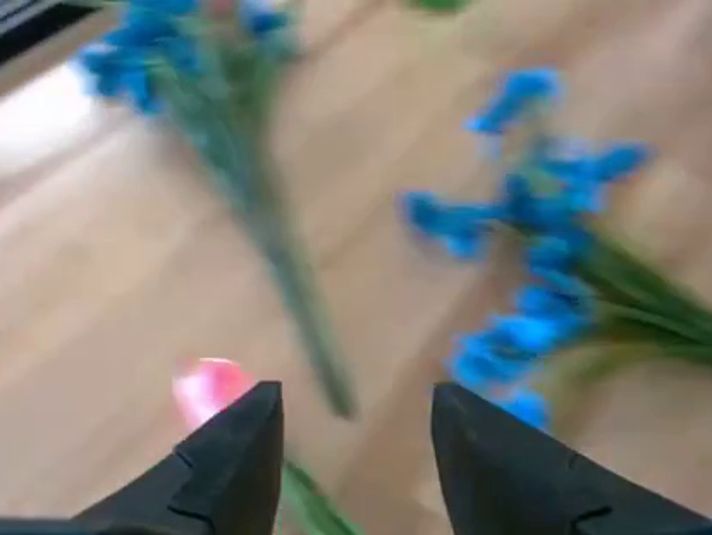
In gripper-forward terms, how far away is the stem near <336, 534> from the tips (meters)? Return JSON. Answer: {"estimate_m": 0.102}
